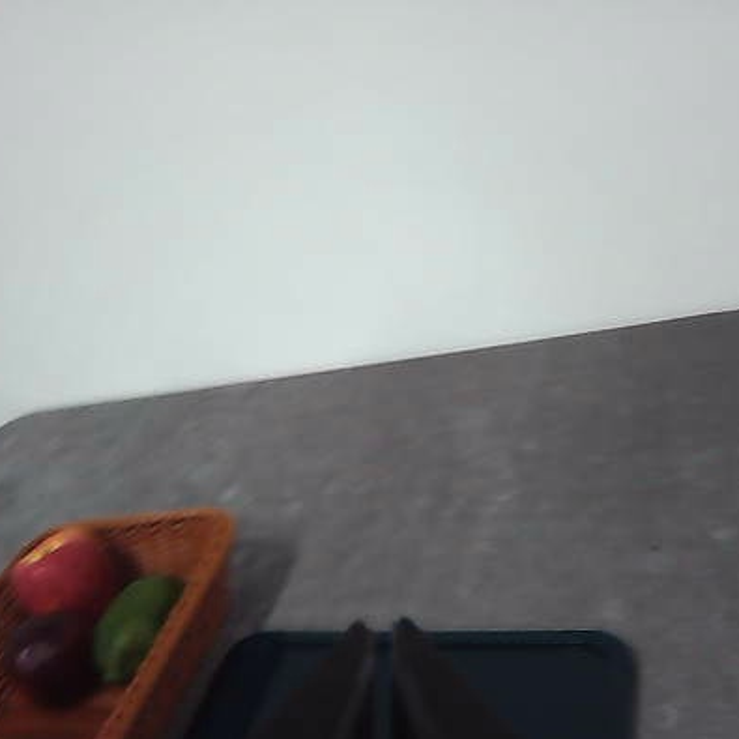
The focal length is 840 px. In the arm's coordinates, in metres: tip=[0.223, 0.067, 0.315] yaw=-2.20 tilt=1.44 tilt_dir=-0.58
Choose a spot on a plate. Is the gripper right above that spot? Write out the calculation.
Plate: at (534, 691)
Where the gripper would land: below the image
Offset right in the image ~ -0.012 m
Offset up in the image ~ 0.249 m
Image right, in the arm's axes = (cos(yaw), sin(yaw)) = (cos(-2.20), sin(-2.20)) = (-0.589, -0.808)
Image up, in the arm's axes = (-sin(yaw), cos(yaw)) = (0.808, -0.589)
Move = offset right * image right + offset up * image up = -0.012 * (-0.589, -0.808) + 0.249 * (0.808, -0.589) = (0.208, -0.137) m
Target = tip + move = (0.223, 0.067) + (0.208, -0.137) = (0.431, -0.070) m
Length of the move = sqrt(0.208**2 + (-0.137)**2) = 0.249 m
Lined up (within 0.02 m)? 0.249 >= 0.02, so no
